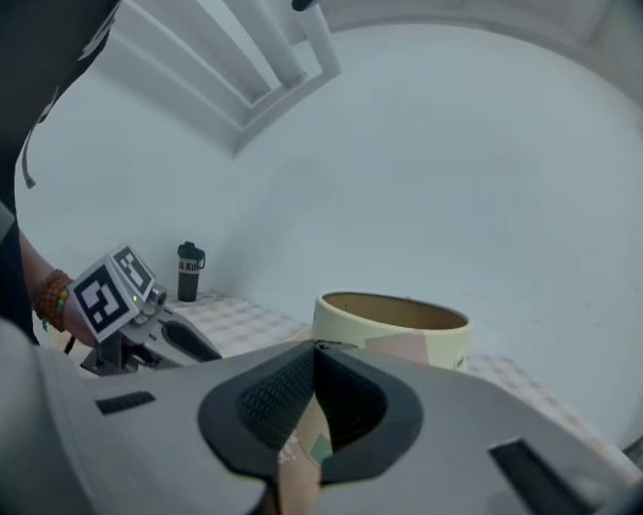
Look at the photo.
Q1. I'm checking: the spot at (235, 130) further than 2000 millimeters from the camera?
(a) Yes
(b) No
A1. (b)

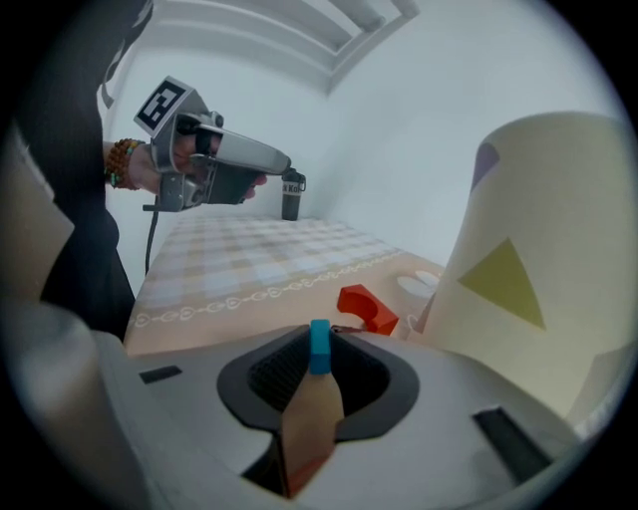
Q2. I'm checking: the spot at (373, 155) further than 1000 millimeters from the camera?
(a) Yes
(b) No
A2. (b)

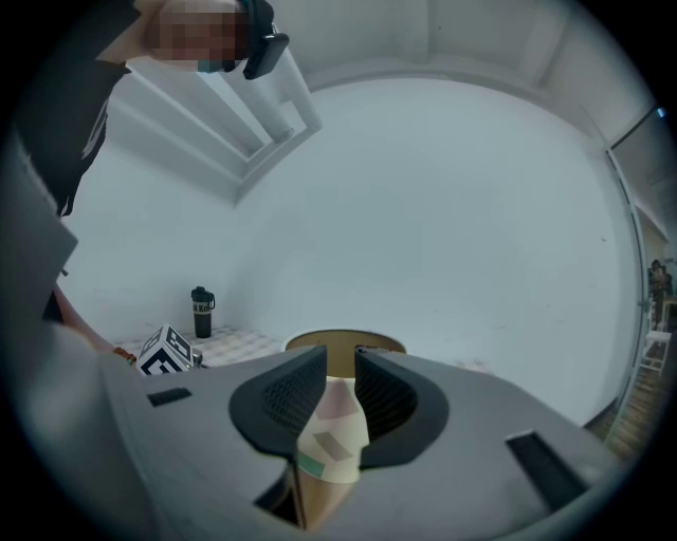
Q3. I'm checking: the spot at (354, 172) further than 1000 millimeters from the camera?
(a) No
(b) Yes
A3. (a)

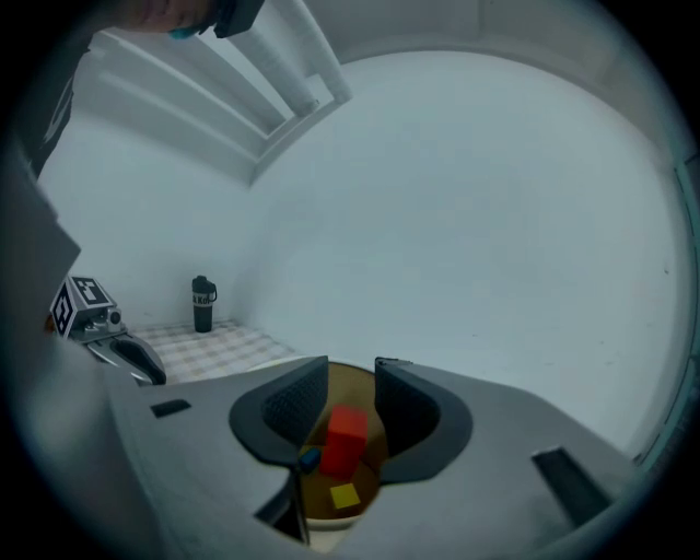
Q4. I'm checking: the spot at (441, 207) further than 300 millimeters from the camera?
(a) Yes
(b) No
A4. (a)

